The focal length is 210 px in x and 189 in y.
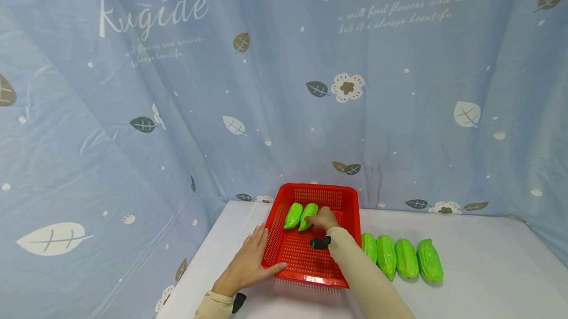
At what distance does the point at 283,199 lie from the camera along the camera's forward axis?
0.726 meters

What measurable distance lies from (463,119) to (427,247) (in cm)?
37.9

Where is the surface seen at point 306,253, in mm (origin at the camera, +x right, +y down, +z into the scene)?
(67, 313, 616)

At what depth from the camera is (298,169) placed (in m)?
0.716

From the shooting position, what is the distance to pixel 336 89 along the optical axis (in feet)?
1.737

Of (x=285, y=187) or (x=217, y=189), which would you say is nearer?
(x=285, y=187)

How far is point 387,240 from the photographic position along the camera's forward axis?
591mm

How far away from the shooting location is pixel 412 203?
69.7 centimetres

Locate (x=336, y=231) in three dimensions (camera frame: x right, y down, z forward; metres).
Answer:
(0.127, 0.195, 0.503)

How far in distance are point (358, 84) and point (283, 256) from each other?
57.5 cm

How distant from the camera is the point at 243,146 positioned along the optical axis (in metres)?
0.686

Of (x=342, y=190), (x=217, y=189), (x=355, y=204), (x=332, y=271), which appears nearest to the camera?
(x=332, y=271)

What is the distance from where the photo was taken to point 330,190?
722 mm

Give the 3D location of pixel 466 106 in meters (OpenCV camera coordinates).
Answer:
(0.431, -0.140, 0.486)

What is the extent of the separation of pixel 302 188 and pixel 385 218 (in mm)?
312

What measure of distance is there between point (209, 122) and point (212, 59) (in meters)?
0.201

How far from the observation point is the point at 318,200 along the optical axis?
744 millimetres

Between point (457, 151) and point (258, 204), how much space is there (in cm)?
67.2

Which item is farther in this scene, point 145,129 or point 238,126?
point 238,126

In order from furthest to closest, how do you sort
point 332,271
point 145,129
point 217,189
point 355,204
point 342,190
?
point 217,189 > point 342,190 > point 355,204 > point 332,271 > point 145,129

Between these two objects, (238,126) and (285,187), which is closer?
(238,126)

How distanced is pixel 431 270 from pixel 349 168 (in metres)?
0.347

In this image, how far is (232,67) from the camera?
1.761 feet
